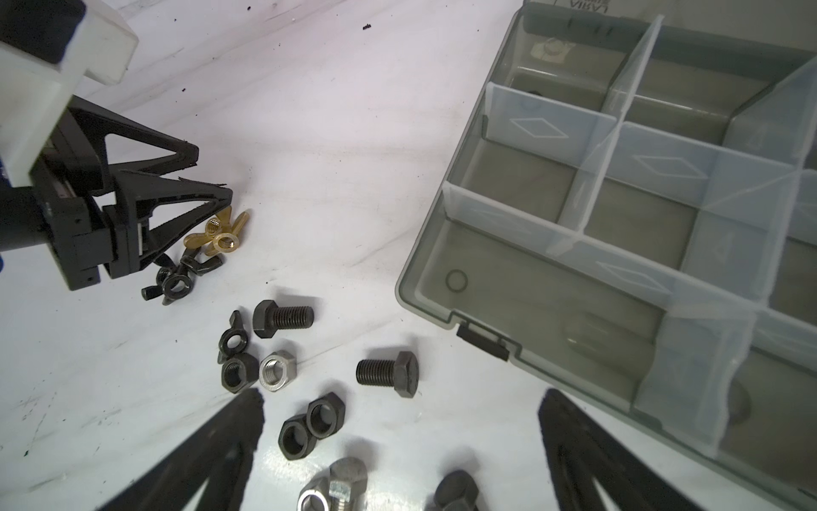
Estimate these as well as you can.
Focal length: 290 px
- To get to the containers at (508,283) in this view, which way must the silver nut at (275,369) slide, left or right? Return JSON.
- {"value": "right"}
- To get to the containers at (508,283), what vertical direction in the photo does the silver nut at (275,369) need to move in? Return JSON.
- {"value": "up"}
